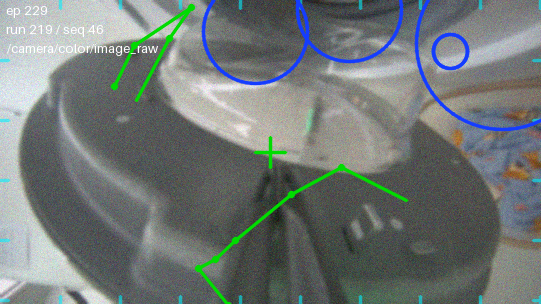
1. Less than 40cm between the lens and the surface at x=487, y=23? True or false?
True
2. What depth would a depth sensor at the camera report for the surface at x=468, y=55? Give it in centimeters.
Approx. 27.8cm
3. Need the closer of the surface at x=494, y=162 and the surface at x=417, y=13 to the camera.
The surface at x=417, y=13
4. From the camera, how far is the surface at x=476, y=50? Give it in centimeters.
Approx. 26.6cm
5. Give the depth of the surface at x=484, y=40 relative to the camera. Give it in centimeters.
Approx. 24.6cm
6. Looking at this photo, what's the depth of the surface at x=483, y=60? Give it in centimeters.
Approx. 26.8cm
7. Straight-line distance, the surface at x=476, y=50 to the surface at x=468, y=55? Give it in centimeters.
Approx. 1.2cm
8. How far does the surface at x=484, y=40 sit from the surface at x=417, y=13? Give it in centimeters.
Approx. 8.9cm
